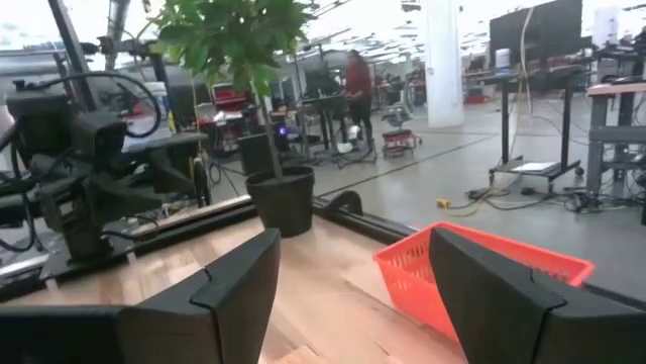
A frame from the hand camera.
Lining my fingers up with the orange basket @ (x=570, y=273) takes a sideways move of 19.1 cm to the right.
Along the tool axis, the orange basket sits beyond the tool tip by 12.8 cm.
To line up on the orange basket, the camera view shows the gripper should go down.
